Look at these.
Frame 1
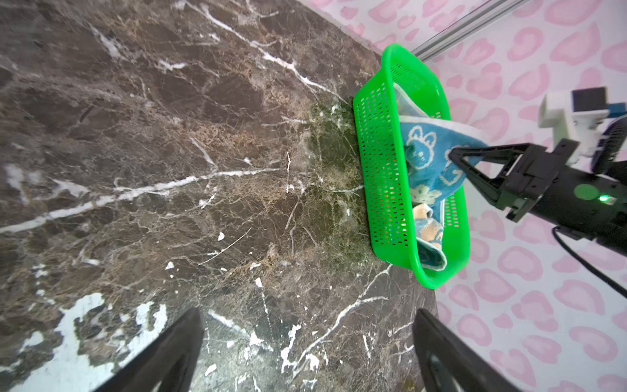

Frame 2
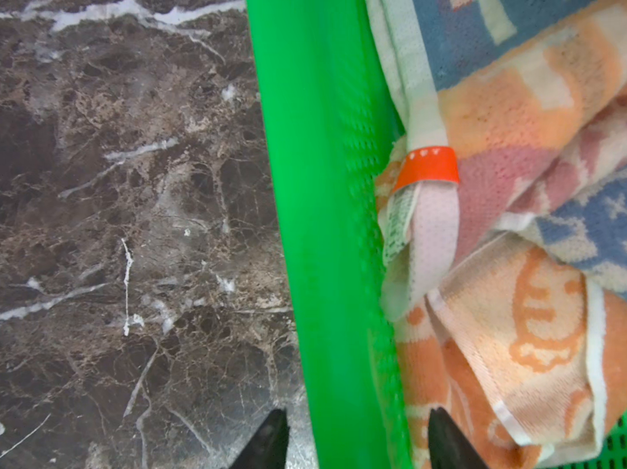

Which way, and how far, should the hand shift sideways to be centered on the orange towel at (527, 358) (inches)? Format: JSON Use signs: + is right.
{"right_in": 2.9}
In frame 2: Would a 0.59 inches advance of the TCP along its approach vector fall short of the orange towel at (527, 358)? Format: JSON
{"value": true}
